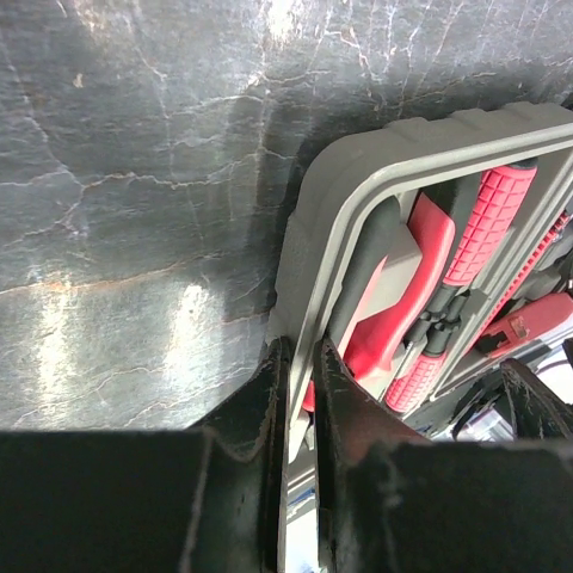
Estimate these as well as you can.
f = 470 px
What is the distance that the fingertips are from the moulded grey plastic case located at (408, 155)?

Roughly 7.0 cm

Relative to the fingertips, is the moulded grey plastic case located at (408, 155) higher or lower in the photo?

Higher

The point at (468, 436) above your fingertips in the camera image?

No

